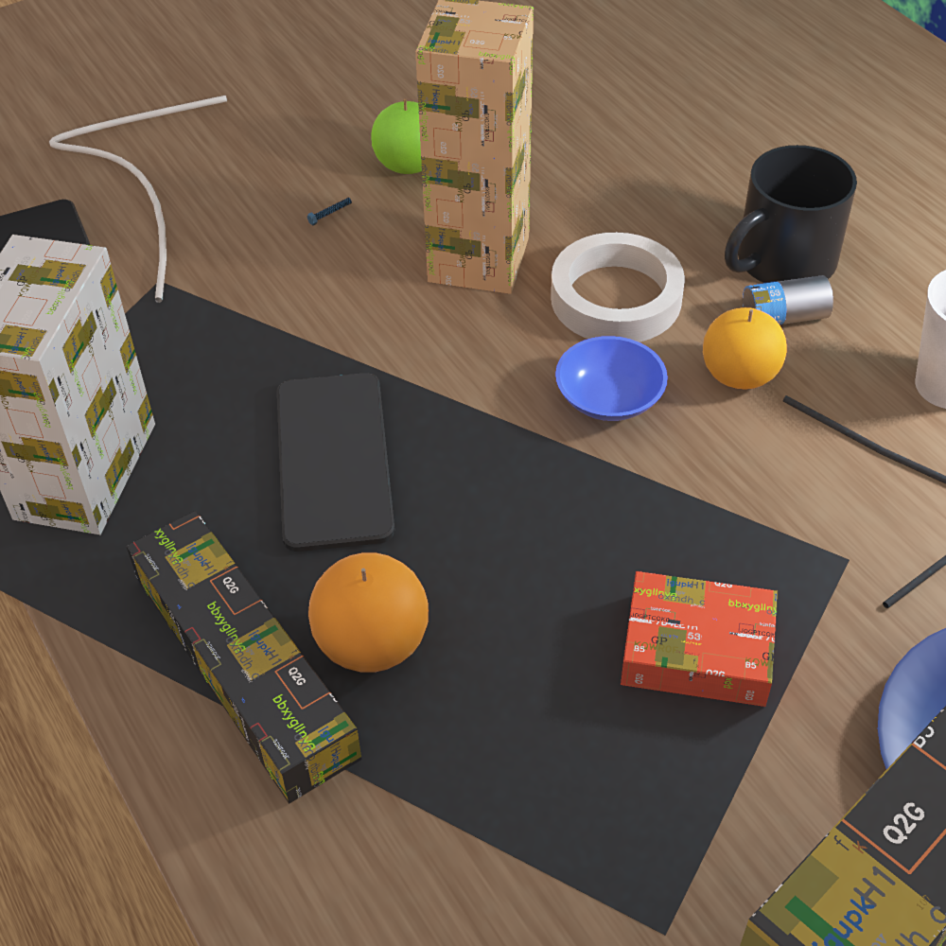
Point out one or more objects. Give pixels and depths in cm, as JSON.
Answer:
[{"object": "box", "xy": [700, 639], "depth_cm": 87.5}]

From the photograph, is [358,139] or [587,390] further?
[358,139]

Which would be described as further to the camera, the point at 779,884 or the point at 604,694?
the point at 604,694

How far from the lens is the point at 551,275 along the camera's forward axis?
1.100 metres

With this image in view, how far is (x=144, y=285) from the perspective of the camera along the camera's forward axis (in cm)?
113.6

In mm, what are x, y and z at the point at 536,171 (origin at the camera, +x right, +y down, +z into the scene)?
(55, -260, 1222)

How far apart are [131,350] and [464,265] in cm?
27.8

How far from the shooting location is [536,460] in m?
1.009

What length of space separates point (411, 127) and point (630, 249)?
0.216 meters

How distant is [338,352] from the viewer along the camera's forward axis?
108.3 cm

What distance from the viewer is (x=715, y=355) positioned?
3.354 feet

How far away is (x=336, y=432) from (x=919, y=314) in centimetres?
46.2

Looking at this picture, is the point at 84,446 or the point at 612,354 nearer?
the point at 84,446

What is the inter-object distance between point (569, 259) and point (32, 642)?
1232mm

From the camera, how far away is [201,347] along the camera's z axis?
1088mm

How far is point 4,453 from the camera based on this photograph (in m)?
0.922

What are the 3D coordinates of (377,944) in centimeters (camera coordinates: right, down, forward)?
(-5.3, 26.1, 78.2)

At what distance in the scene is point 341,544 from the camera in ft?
3.137
